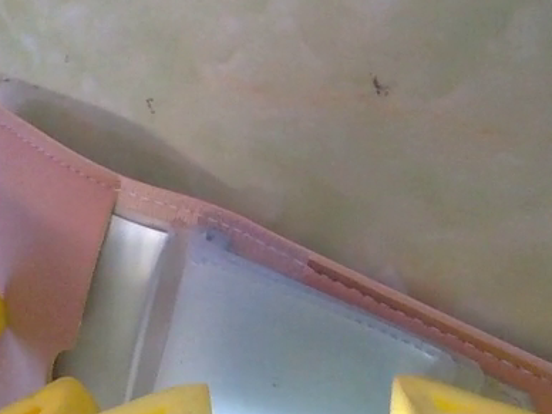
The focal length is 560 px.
(1) In the camera frame, which vertical direction should the end effector take to move away from the pale closure strap located at [44, 202]: up or down?
Solution: down
(2) To end up at the pale closure strap located at [44, 202], should the wallet located at [141, 288] be nudged left or right?
Solution: left
(3) If the robot picked up the wallet located at [141, 288], which way would it have to carry it in the image to reach the pale closure strap located at [44, 202], down or up?
Solution: up
